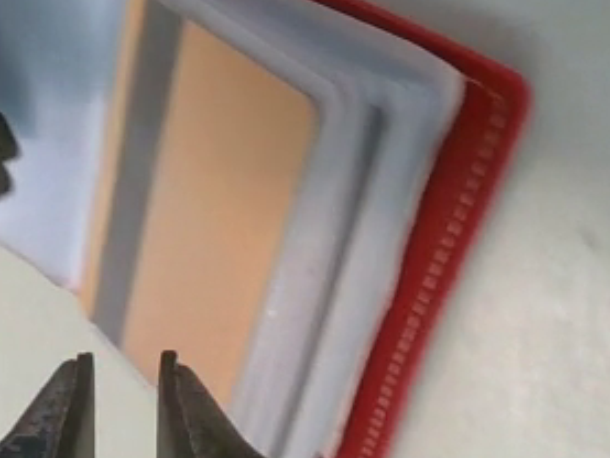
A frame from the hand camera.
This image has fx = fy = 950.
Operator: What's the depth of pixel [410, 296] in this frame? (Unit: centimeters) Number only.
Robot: 18.5
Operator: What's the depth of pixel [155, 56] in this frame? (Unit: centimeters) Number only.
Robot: 19.1
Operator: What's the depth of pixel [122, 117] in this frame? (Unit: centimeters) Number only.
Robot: 20.4
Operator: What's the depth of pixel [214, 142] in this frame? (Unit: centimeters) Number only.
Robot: 18.5
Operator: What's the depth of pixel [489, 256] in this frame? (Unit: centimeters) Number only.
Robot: 17.7
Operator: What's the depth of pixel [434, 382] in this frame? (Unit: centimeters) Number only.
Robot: 19.3
